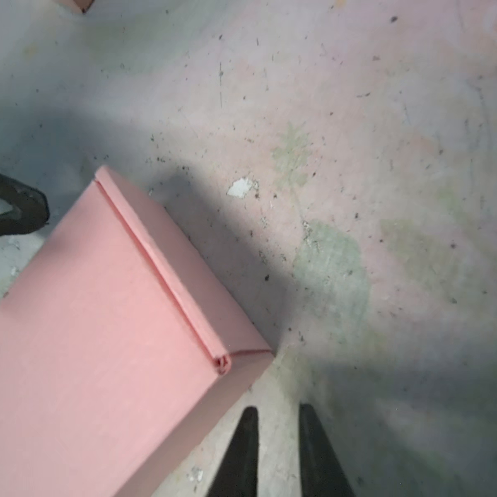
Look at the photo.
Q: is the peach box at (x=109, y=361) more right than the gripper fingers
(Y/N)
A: N
